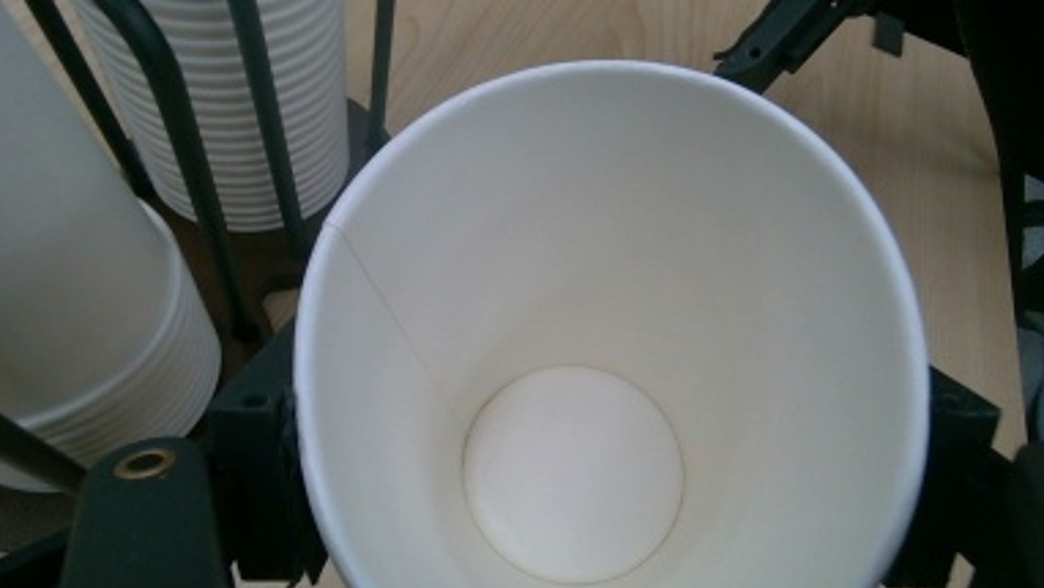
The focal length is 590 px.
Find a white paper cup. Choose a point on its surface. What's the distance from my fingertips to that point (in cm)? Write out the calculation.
Where the fingertips would meet: at (559, 362), depth: about 11.2 cm
White paper cup: at (613, 373), depth: about 11.1 cm
Forward = object depth - fingertip depth = 11.1 - 11.2 = -0.1 cm
Right of the fingertips: about 1.0 cm
Down from the fingertips: about 0.2 cm
Straight-line distance = sqrt(forward^2 + right^2 + down^2) = sqrt((-0.1)^2 + 1.0^2 + 0.2^2) = 1.0 cm
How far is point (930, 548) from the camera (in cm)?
7.0
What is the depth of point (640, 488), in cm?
10.6
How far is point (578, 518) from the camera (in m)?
0.11
